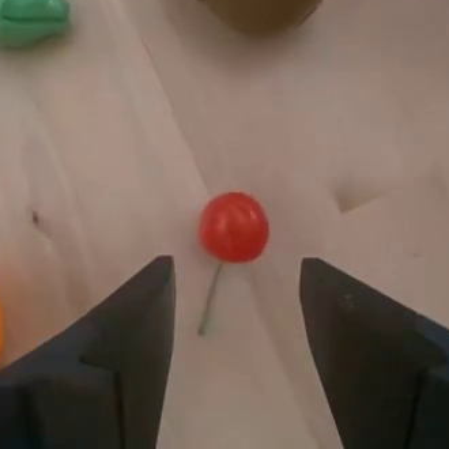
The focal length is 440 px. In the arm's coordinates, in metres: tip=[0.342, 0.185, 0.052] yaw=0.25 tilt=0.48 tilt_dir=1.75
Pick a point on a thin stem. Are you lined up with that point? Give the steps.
Thin stem: pixel (214, 285)
Spot straight below the gripper: (226, 268)
Offset right in the picture ≈ -0.005 m
Offset up in the picture ≈ -0.007 m
Picture right, in the arm's axes = (cos(yaw), sin(yaw)) = (cos(0.25), sin(0.25)) = (0.969, 0.247)
Picture up, in the arm's axes = (-sin(yaw), cos(yaw)) = (-0.247, 0.969)
Move = offset right · picture right + offset up · picture up = -0.005 · (0.969, 0.247) + (-0.007) · (-0.247, 0.969) = (-0.003, -0.008) m
Goal = tip + move = (0.342, 0.185) + (-0.003, -0.008) = (0.339, 0.177) m
Distance to move = √((-0.003)² + (-0.008)²) = 0.009 m
Lined up (within 0.02 m)? 0.009 < 0.02, so yes
